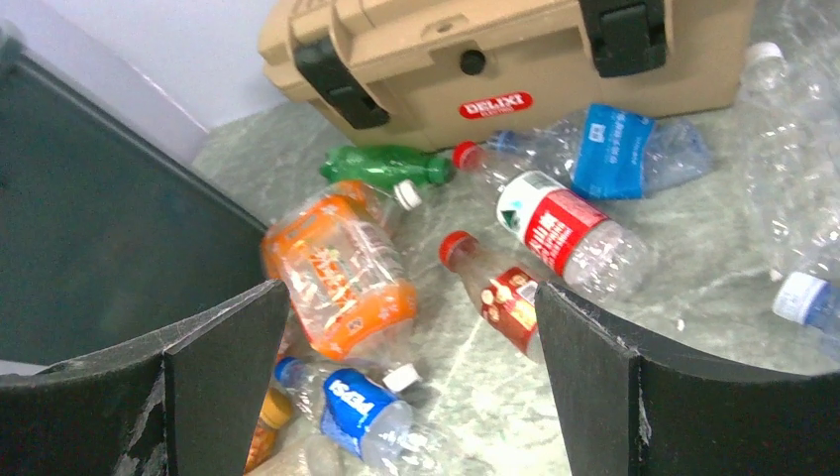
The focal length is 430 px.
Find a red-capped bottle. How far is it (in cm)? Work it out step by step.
Position in the image: (499, 283)
Endpoints: (481, 314), (524, 265)
Size in pixels = √((524 - 481)² + (314 - 265)²) = 65 px
Real size ≈ 5.4 cm
Distance = focal length · real size / size in pixels = 430 · 5.4 / 65 = 35.7 cm
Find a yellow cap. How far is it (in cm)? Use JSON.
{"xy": [275, 414], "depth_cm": 43.3}
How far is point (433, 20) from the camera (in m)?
0.345
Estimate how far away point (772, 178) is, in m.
0.338
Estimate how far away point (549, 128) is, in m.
0.432
